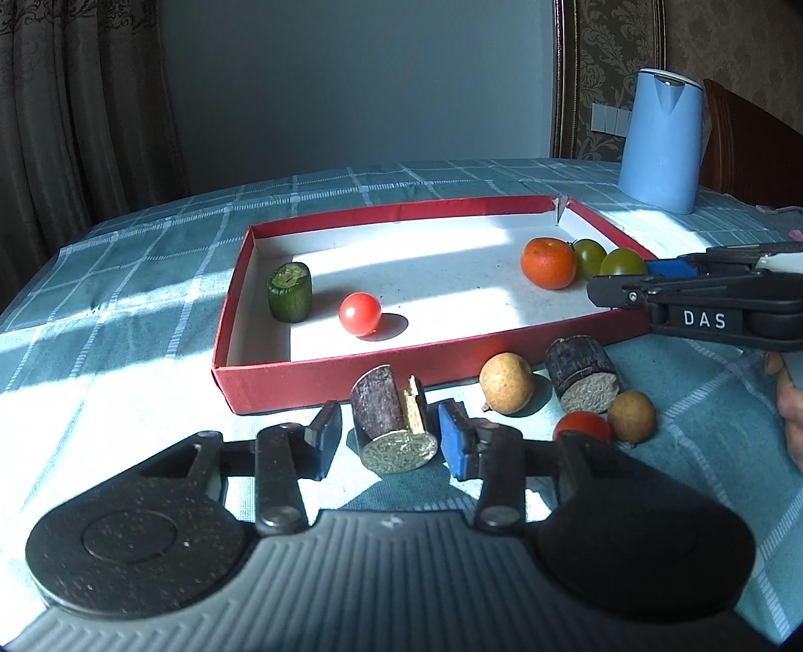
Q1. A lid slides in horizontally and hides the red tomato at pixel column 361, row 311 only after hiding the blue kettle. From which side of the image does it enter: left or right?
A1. right

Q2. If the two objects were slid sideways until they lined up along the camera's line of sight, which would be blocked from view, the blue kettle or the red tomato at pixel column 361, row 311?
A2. the blue kettle

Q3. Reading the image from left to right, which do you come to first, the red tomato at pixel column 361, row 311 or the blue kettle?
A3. the red tomato

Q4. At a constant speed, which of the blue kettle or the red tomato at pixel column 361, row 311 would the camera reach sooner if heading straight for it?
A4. the red tomato

